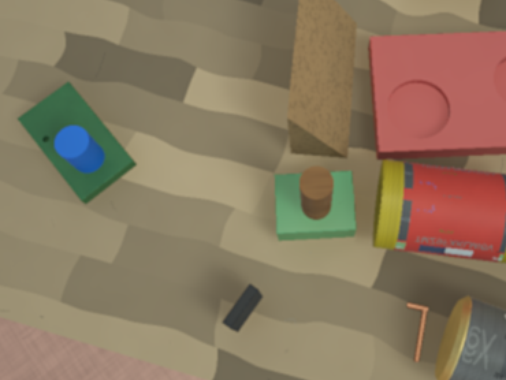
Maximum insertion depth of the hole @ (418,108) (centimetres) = 0.7 centimeters
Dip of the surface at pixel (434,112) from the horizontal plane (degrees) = 0 degrees
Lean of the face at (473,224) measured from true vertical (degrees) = 64 degrees
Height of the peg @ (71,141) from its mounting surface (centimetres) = 4.1 centimeters
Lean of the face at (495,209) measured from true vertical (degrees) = 85 degrees
